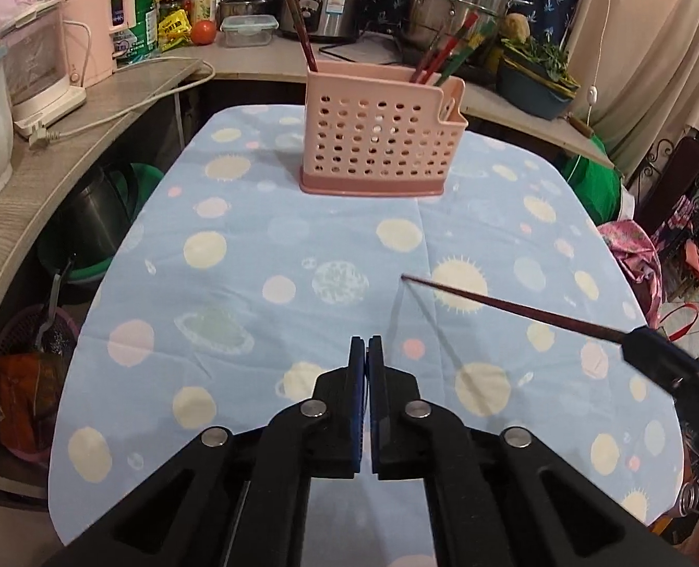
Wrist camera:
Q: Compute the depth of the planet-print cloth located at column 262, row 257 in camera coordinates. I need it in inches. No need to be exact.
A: Depth: 12 inches.
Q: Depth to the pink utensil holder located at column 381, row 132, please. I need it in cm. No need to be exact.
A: Close to 31 centimetres.
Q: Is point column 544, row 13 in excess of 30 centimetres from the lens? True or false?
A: true
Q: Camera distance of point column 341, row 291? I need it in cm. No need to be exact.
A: Close to 29 centimetres.
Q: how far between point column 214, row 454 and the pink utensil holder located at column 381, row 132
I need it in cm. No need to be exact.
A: I get 32 centimetres.
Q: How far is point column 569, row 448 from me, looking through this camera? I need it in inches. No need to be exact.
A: It's 8 inches away.
